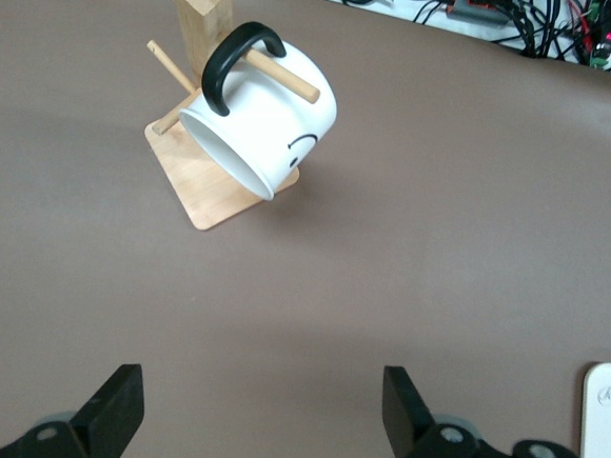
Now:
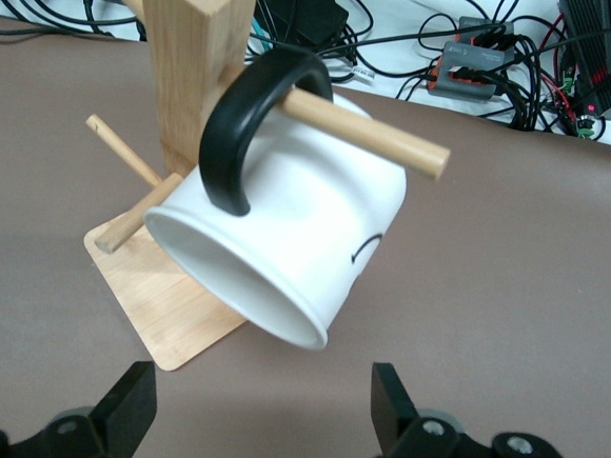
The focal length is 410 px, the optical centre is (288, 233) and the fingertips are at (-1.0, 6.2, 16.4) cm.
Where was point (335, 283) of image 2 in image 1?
[278, 161]
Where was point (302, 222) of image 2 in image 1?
[259, 122]
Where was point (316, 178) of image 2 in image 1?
[271, 97]
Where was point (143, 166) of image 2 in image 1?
[185, 79]
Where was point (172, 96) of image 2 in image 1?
[193, 45]
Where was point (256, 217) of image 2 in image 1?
[233, 117]
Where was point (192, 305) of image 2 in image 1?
[221, 185]
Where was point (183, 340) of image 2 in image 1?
[213, 209]
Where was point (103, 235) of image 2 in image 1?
[156, 125]
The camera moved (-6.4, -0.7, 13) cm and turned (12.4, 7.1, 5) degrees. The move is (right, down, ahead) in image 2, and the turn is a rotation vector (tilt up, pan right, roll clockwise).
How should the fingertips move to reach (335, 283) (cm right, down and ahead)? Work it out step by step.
Match in image 1: (278, 161)
Lens distortion: small
Corrected for the turn = (278, 161) rotated by (-12.4, -7.1, -5) degrees = (225, 254)
Disparity in x = 225 − 335 = -110 px
Pixels from centre = 225 − 288 = -63 px
Depth = (focal length × move right − pixels from centre × move ahead) / disparity = (410 × (-6.4) − (-63) × 13) / (-110) = (-2624 − (-819)) / (-110) = -1805 / (-110) = 16.4 cm
Right of the camera = (x − centre x) × depth / focal length = (335 − 288) × 16.4 / 410 = 1.9 cm
Down from the camera = (y − centre y) × depth / focal length = (283 − 233) × 16.4 / 410 = 2.0 cm
Offset = (right, down, depth) − fingertips = (1.9, 2.0, 16.4) − (-1.0, 6.2, 16.4) = (2.9, -4.2, 0.0) cm
Between the fingers? no
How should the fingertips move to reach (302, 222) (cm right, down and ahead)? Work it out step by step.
Match in image 1: (259, 122)
Lens distortion: small
Corrected for the turn = (259, 122) rotated by (-12.4, -7.1, -5) degrees = (203, 217)
Disparity in x = 203 − 302 = -99 px
Pixels from centre = 203 − 288 = -85 px
Depth = (focal length × move right − pixels from centre × move ahead) / disparity = (410 × (-6.4) − (-85) × 13) / (-99) = (-2624 − (-1105)) / (-99) = -1519 / (-99) = 15.3 cm
Right of the camera = (x − centre x) × depth / focal length = (302 − 288) × 15.3 / 410 = 0.5 cm
Down from the camera = (y − centre y) × depth / focal length = (222 − 233) × 15.3 / 410 = -0.4 cm
Offset = (right, down, depth) − fingertips = (0.5, -0.4, 15.3) − (-1.0, 6.2, 16.4) = (1.5, -6.6, -1.1) cm
Between the fingers? no
